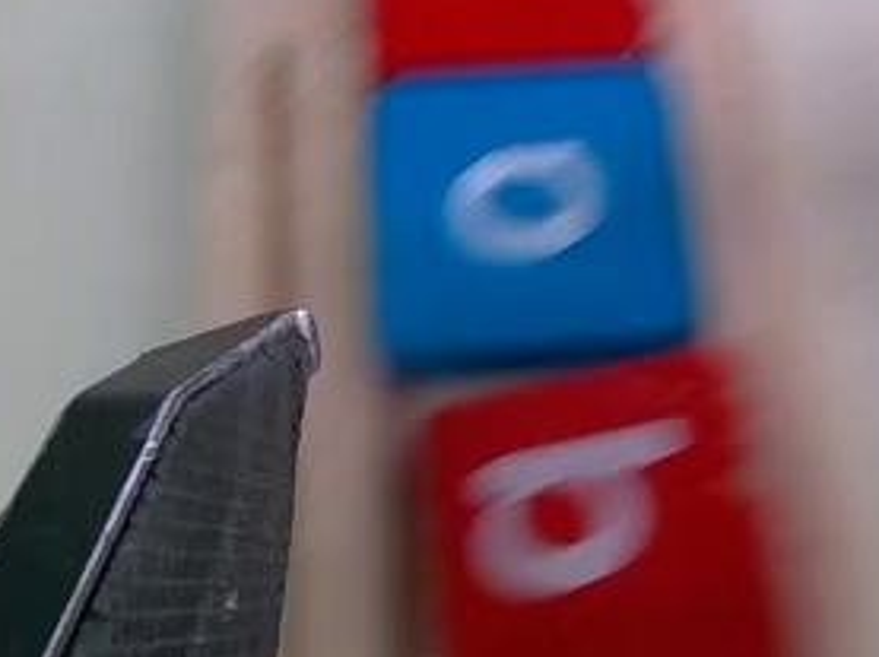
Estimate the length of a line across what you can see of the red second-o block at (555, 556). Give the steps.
Real span ≈ 2.7 cm
Edge pixels: (444, 577), (759, 518)
Apparent span = √((759 − 444)² + (577 − 518)²) = 320 px
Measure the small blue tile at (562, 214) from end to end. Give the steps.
Real span ≈ 2.9 cm
Edge pixels: (374, 230), (678, 205)
Apparent span = √((678 − 374)² + (230 − 205)²) = 305 px
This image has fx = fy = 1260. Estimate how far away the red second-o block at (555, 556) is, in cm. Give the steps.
Depth = focal length × real span ÷ apparent span = 1260 × 2.7 ÷ 320 = 10.6 cm
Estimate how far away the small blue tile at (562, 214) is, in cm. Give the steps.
Depth = focal length × real span ÷ apparent span = 1260 × 2.9 ÷ 305 = 12.0 cm
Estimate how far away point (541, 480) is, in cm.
10.8
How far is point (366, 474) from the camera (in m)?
0.12
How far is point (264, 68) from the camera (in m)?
0.13
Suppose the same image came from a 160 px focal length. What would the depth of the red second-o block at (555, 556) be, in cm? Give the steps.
Depth = focal length × real span ÷ apparent span = 160 × 2.7 ÷ 320 = 1.4 cm
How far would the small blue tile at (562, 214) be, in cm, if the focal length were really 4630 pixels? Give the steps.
Depth = focal length × real span ÷ apparent span = 4630 × 2.9 ÷ 305 = 44.0 cm
